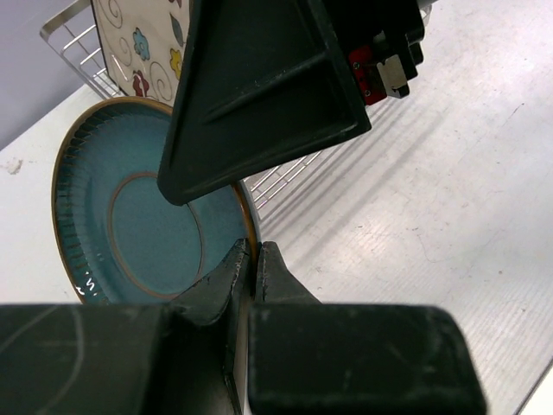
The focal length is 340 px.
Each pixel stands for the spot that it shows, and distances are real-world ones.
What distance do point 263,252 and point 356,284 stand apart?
0.247 metres

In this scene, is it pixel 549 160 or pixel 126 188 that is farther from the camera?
pixel 549 160

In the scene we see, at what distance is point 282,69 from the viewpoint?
111 mm

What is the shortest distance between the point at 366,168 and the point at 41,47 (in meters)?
0.506

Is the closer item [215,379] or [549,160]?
[215,379]

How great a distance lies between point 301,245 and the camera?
376mm

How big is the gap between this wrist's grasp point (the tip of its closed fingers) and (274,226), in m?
0.242

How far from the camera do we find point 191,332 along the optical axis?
4.4cm

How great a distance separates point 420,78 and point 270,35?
1.338 feet

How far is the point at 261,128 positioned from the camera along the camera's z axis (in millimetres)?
119

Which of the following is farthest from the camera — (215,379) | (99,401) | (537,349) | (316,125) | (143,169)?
(537,349)

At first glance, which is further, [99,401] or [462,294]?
[462,294]

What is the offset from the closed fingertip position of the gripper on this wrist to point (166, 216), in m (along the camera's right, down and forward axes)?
(-0.049, -0.014, 0.030)

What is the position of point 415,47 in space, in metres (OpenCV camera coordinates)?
(0.046, -0.051, 0.106)

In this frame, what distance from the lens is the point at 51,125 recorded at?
1.750 feet

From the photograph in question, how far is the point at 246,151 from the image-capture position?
4.86 inches

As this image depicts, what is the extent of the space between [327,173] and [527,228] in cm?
21.3

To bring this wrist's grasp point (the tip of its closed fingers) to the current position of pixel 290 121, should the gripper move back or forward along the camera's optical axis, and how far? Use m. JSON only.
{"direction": "back", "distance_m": 0.033}

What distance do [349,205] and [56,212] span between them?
0.940 ft

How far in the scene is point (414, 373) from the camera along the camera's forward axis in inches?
1.18

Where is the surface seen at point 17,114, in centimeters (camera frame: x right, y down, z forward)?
(-39.7, -15.1, 52.8)

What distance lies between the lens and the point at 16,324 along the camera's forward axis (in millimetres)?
33

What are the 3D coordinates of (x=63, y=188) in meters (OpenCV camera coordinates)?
(-0.121, -0.013, 0.197)

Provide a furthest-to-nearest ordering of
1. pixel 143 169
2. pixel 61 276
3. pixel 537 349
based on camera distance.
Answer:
pixel 61 276, pixel 537 349, pixel 143 169

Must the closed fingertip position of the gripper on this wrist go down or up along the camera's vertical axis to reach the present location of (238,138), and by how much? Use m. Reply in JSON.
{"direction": "up", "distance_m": 0.043}

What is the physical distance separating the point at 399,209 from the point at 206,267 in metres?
0.267

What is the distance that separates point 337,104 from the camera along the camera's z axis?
11.1cm
